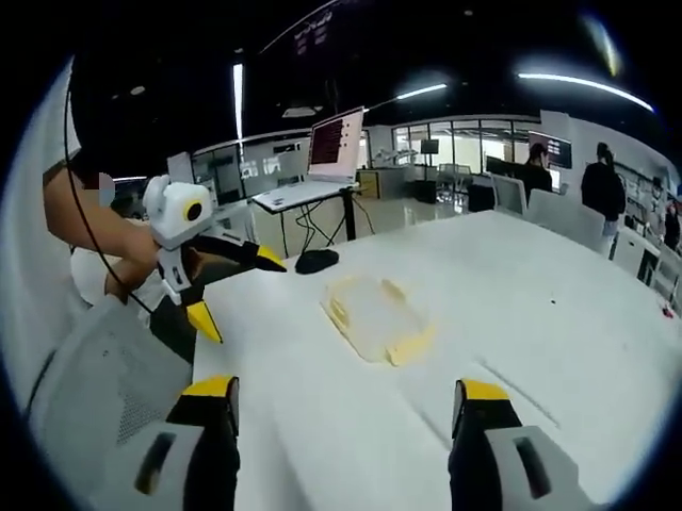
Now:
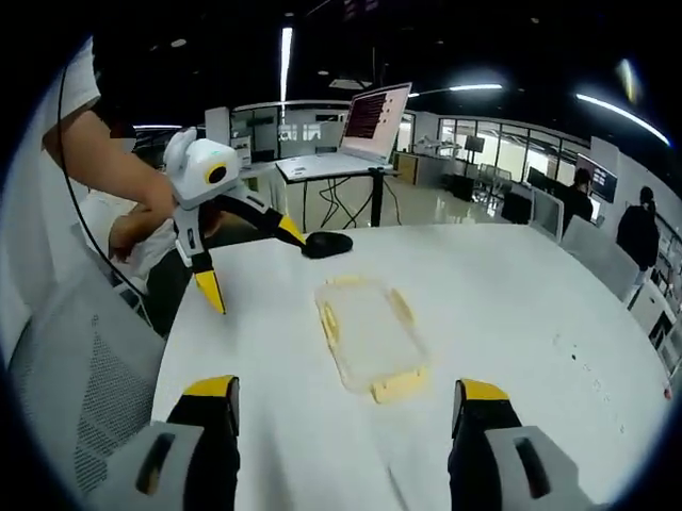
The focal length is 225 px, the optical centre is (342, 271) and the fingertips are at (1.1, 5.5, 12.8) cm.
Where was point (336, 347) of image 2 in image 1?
[348, 331]
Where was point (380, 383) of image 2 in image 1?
[392, 348]
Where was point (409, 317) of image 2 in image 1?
[401, 296]
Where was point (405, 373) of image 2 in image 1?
[410, 336]
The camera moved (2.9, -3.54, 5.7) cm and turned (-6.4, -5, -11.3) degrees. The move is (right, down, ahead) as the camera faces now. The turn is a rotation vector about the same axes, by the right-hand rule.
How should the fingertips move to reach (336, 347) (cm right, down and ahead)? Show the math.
Match in image 1: (348, 331)
Lens distortion: small
Without the rotation = (348, 331) rotated by (6.4, 5, 11.3) degrees = (358, 307)
Shift in y = 307 - 347 = -40 px
Pixels from centre = 307 - 271 = 36 px
Depth = (focal length × move down - pixels from centre × move ahead) / shift = (225 × (-3.54) - 36 × 5.7) / (-40) = (-796.5 - 205.2) / (-40) = -1001.7 / (-40) = 25.0 cm
Right of the camera ≈ -0.7 cm
Down from the camera ≈ 8.8 cm
From the fingertips = (right, down, depth) - fingertips = (-0.7, 8.8, 25.0) - (1.1, 5.5, 12.8) = (-1.8, 3.3, 12.2) cm
Between the fingers? no
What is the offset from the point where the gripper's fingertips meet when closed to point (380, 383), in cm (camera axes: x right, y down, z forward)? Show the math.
Match in image 1: (392, 348)
Lens distortion: too large to triangulate
Estimated depth ≈ 20.4 cm
Right of the camera ≈ 3.9 cm
Down from the camera ≈ 11.3 cm
From the fingertips = (right, down, depth) - fingertips = (3.9, 11.3, 20.4) - (1.1, 5.5, 12.8) = (2.8, 5.8, 7.6) cm
Between the fingers? no
